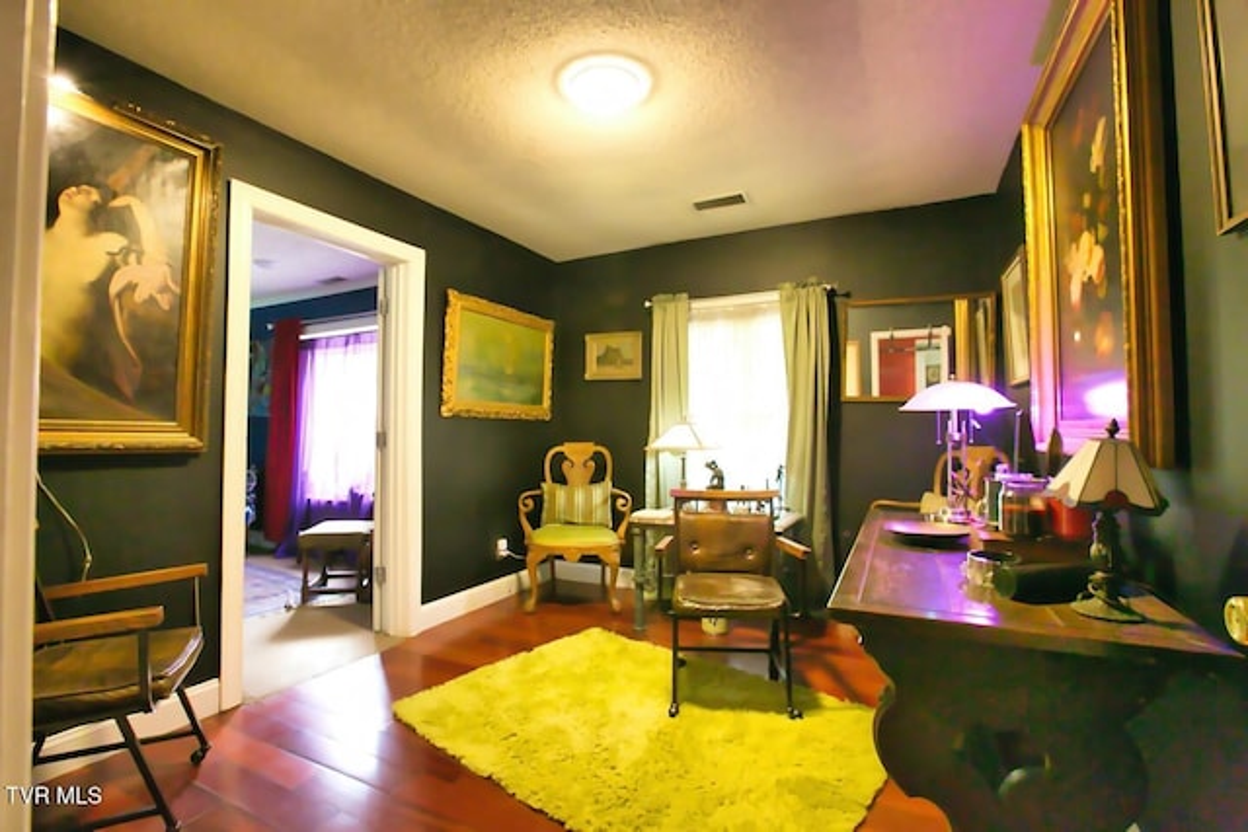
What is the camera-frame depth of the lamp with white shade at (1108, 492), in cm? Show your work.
Edge pixels: (1094, 438), (1134, 622)
Actual size parallel to the image plane: about 36.8 cm
Apparent size = sqrt((1134 - 1094)^2 + (622 - 438)^2) = 188 px
Focal length: about 540 px
Distance = focal length * actual size / apparent size = 540 * 36.8 / 188 = 105.7 cm
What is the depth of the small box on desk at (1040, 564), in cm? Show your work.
Edge pixels: (974, 543), (1088, 547)
Actual size parallel to the image plane: about 25.1 cm
Apparent size = sqrt((1088 - 974)^2 + (547 - 543)^2) = 114 px
Distance = focal length * actual size / apparent size = 540 * 25.1 / 114 = 118.9 cm
